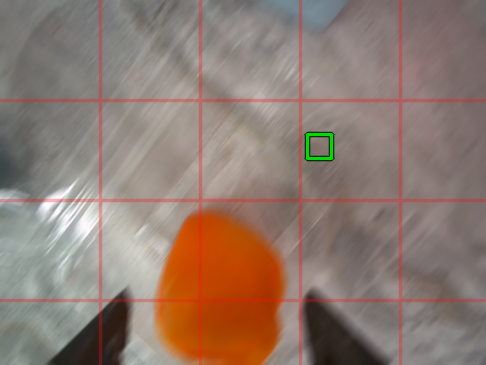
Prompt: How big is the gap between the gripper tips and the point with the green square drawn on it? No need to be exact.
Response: 12 centimetres

